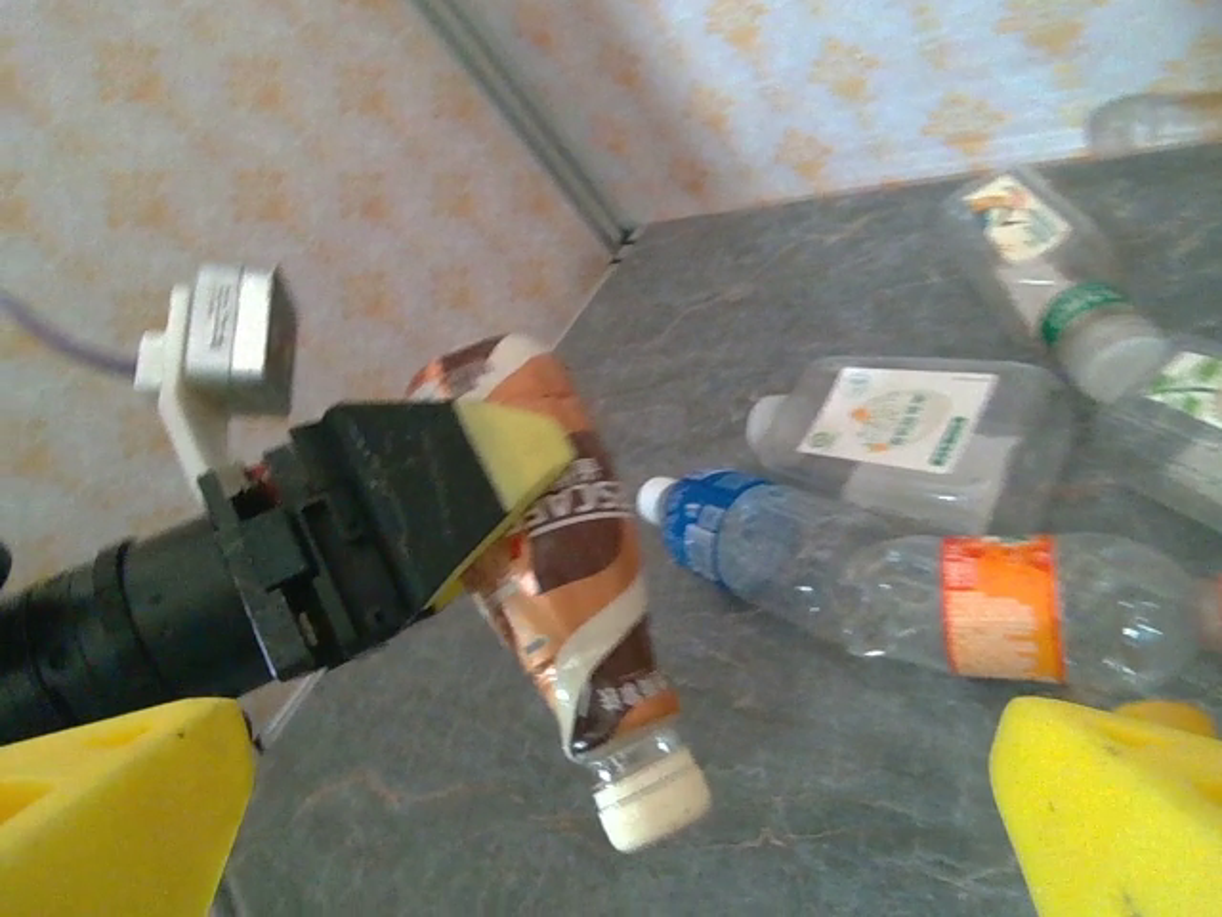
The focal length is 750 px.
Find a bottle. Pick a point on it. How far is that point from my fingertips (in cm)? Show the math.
Where the fingertips would meet: at (621, 733), depth ≈ 9.3 cm
Bottle: at (940, 444), depth ≈ 35.3 cm
Forward = object depth - fingertip depth = 35.3 - 9.3 = 26.0 cm
Right of the fingertips ≈ 15.2 cm
Down from the fingertips ≈ -3.9 cm
Distance = √(forward² + right² + down²) = √(26.0² + 15.2² + (-3.9)²) = 30.4 cm
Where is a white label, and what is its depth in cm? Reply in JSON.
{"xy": [902, 419], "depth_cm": 37.7}
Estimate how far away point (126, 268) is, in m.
0.609
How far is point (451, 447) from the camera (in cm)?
21.3
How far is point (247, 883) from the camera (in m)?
0.543
